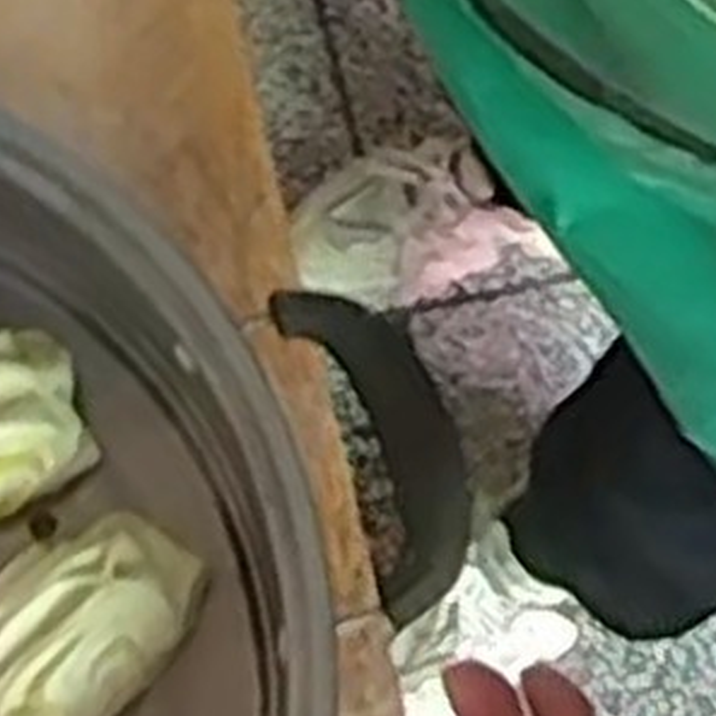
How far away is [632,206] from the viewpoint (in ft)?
2.10

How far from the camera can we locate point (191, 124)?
52.0cm

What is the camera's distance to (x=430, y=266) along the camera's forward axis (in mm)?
1288

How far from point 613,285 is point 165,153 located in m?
0.21

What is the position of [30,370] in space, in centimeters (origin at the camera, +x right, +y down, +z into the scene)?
(-8.8, 0.3, 46.8)

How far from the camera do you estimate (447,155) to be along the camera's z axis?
4.161 ft

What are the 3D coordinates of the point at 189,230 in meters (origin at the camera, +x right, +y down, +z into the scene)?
(-0.049, -0.037, 0.508)

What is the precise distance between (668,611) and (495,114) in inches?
18.13

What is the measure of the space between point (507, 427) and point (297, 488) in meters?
0.92

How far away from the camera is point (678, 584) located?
3.213 ft

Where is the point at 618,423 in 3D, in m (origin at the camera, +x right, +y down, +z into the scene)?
(0.146, 0.036, 1.006)

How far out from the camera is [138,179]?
51.3 centimetres

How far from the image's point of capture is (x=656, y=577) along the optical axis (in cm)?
98.0

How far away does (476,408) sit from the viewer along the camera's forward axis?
1.33m

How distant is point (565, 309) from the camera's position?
4.405 feet

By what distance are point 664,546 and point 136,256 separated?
573 mm
